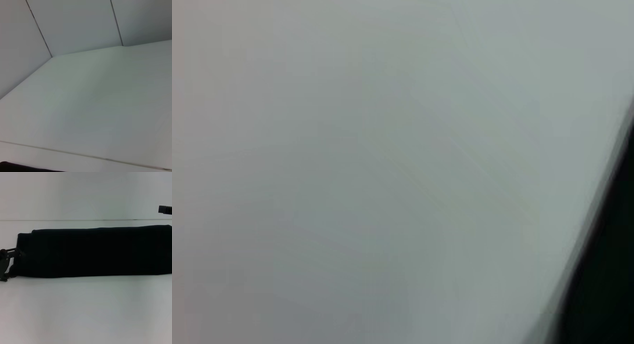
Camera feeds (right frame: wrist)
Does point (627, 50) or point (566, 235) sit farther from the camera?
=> Point (627, 50)
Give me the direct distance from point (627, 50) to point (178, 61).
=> Around 158 mm
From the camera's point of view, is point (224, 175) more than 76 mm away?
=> Yes
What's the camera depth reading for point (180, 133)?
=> Around 143 mm
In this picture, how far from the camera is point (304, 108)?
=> Around 163 mm
